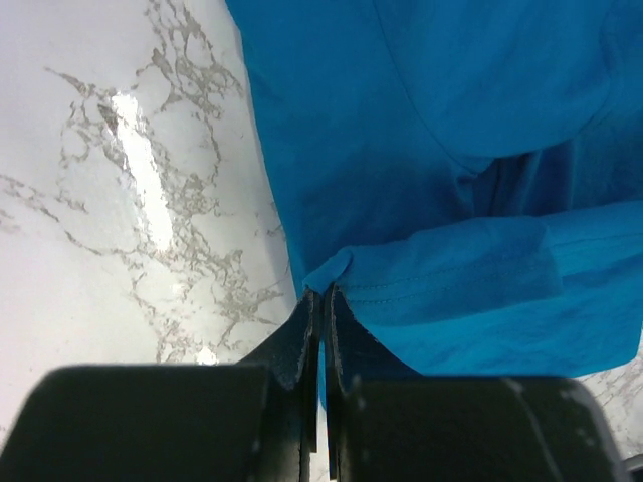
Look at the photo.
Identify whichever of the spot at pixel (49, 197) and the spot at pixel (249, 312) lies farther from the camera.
The spot at pixel (249, 312).

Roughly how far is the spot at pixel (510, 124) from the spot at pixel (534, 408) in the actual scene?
166 mm.

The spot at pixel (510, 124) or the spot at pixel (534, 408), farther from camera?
The spot at pixel (510, 124).

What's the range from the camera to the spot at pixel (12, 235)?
162 mm.

